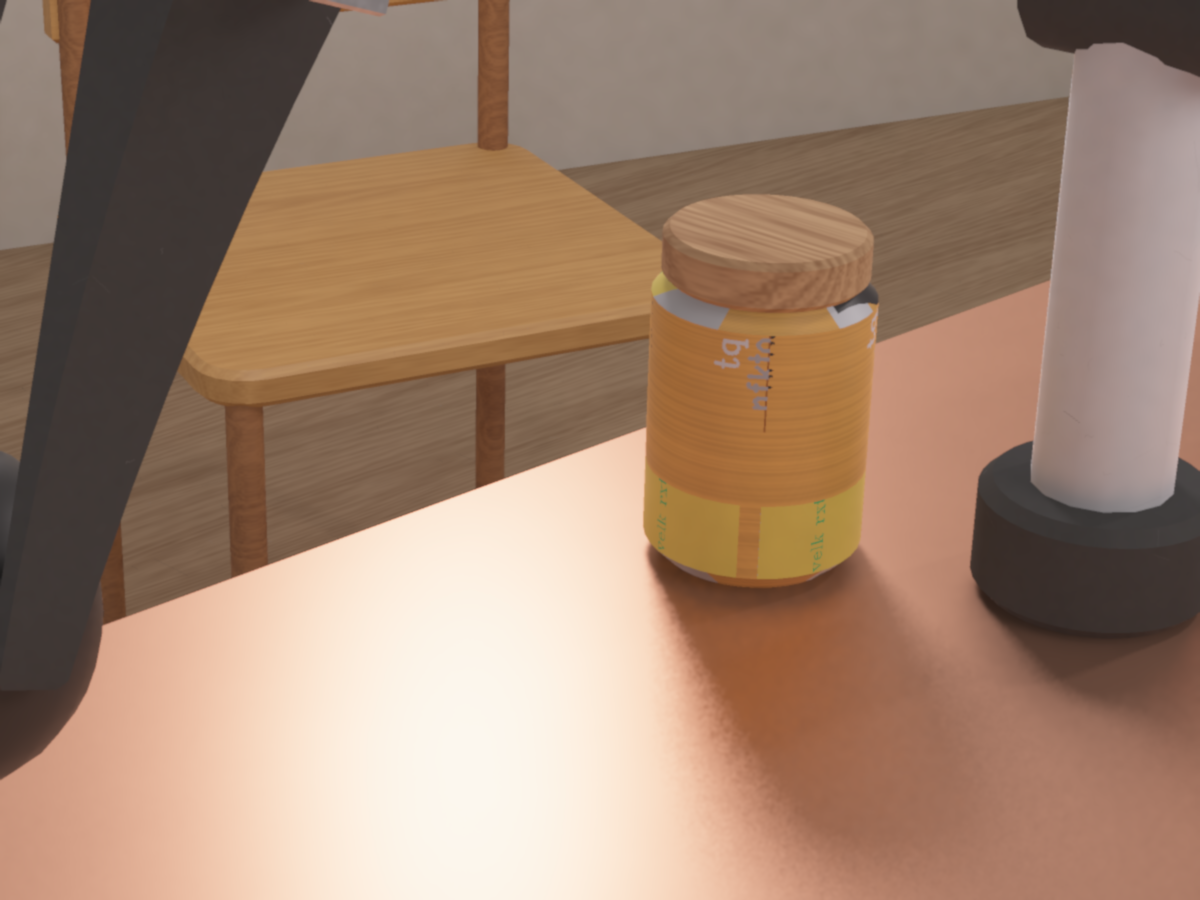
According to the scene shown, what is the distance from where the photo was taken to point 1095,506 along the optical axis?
753 mm

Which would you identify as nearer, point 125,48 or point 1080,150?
point 125,48

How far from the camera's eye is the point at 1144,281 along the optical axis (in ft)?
2.37

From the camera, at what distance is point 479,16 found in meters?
2.33

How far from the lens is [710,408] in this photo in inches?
29.66

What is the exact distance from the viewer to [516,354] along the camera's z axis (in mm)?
2008

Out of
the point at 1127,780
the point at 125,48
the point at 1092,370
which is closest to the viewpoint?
the point at 125,48

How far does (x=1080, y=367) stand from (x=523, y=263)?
1406 millimetres

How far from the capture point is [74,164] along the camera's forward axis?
345 mm

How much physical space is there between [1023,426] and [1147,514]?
141mm

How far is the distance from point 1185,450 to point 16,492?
1.926 feet

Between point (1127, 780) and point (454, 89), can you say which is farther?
point (454, 89)

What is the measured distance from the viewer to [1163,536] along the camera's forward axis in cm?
74.4

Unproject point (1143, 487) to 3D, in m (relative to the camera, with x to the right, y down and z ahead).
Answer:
(0.155, 0.011, 0.751)

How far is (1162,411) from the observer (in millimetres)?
743

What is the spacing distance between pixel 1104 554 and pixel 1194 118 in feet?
0.41

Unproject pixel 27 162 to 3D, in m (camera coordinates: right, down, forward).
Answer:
(-0.731, -0.367, 3.366)

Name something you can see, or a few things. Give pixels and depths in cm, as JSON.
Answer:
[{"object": "jar", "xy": [759, 389], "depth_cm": 74.7}]
